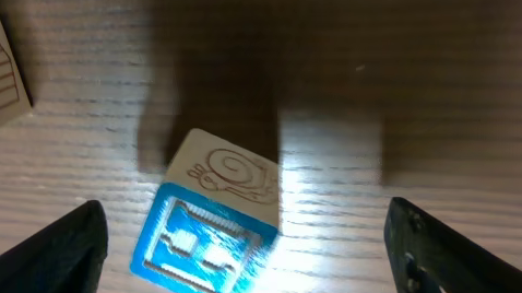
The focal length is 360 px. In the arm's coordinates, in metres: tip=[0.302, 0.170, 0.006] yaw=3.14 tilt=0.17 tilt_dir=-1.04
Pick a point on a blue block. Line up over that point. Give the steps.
Blue block: pixel (202, 250)
Going straight down, the gripper lands at: (238, 230)
Error right in the image ≈ -0.007 m
Error up in the image ≈ 0.003 m
Image right, in the arm's axes = (cos(yaw), sin(yaw)) = (cos(3.14), sin(3.14)) = (-1.000, 0.002)
Image up, in the arm's axes = (-sin(yaw), cos(yaw)) = (-0.002, -1.000)
Move = error right * image right + error up * image up = -0.007 * (-1.000, 0.002) + 0.003 * (-0.002, -1.000) = (0.007, -0.003) m
Target = tip + move = (0.302, 0.170) + (0.007, -0.003) = (0.309, 0.167) m
Length of the move = sqrt(0.007^2 + (-0.003)^2) = 0.008 m
Lined up before moving (within 0.02 m)? 0.008 < 0.02, so yes
